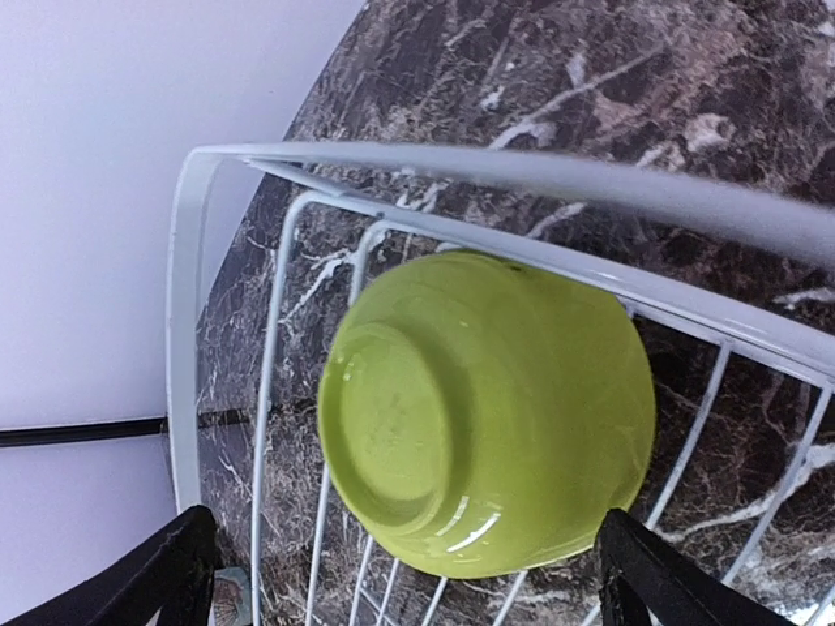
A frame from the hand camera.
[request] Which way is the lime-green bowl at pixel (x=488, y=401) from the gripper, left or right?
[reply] right
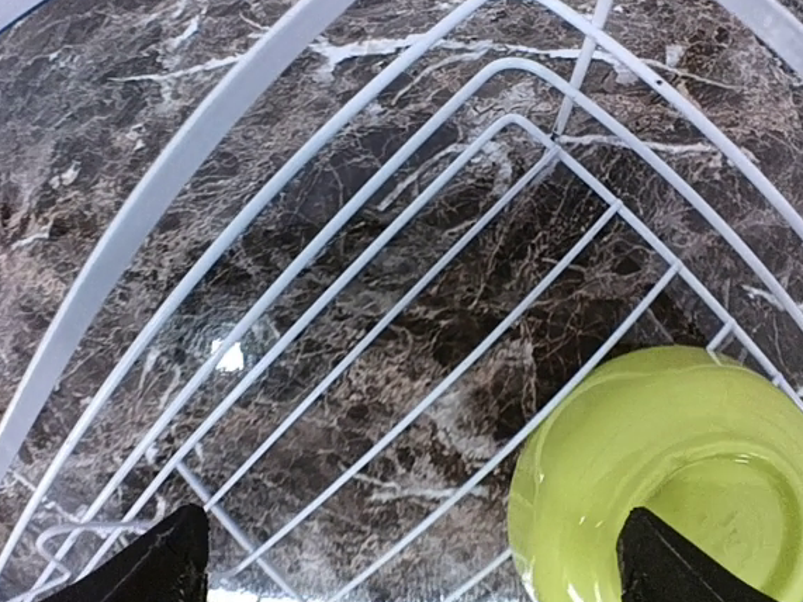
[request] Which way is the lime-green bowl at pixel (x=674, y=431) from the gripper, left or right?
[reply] right
